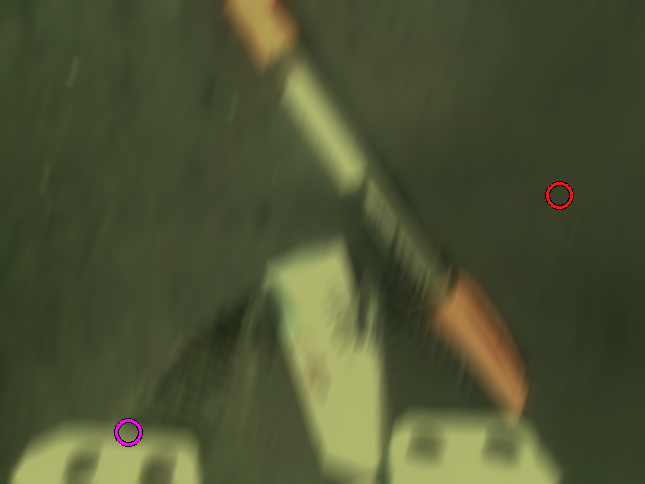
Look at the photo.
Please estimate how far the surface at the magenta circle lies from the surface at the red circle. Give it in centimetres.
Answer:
13.6
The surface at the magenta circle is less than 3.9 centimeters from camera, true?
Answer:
no
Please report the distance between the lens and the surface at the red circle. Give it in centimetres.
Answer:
14.6
